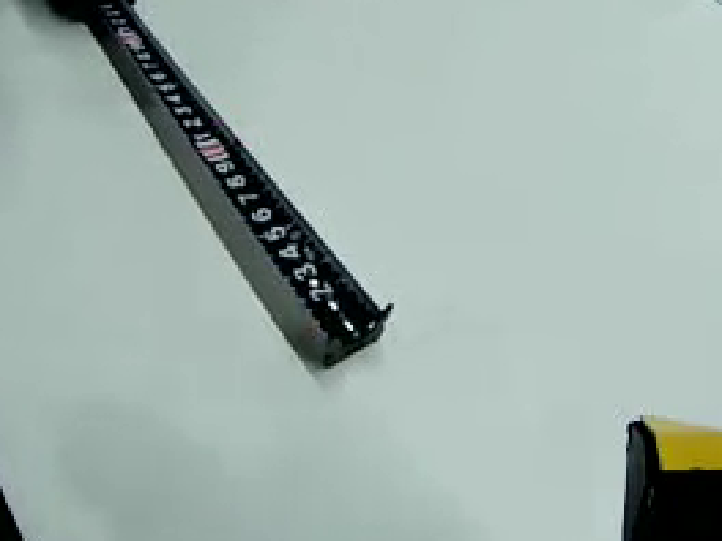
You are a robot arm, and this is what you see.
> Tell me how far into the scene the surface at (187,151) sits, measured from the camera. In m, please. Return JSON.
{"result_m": 0.235}
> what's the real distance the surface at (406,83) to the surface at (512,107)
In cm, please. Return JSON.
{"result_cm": 5.8}
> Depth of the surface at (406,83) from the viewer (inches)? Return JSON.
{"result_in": 11.4}
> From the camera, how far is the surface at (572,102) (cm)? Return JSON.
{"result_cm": 30.0}
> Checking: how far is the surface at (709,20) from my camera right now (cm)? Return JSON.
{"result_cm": 38.6}
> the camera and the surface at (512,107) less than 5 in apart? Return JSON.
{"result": false}
